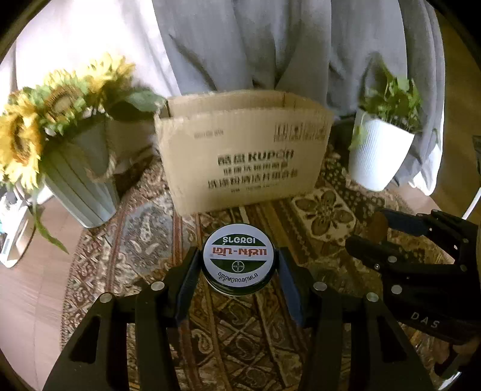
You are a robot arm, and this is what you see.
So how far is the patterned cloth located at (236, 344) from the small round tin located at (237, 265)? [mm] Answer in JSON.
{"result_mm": 111}
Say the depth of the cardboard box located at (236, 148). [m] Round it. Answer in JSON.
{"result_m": 0.21}
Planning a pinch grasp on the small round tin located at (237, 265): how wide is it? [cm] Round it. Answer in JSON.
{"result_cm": 4}
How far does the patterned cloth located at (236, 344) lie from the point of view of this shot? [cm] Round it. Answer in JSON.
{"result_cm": 15}
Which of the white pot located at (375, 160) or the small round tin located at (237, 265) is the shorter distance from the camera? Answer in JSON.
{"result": "small round tin"}
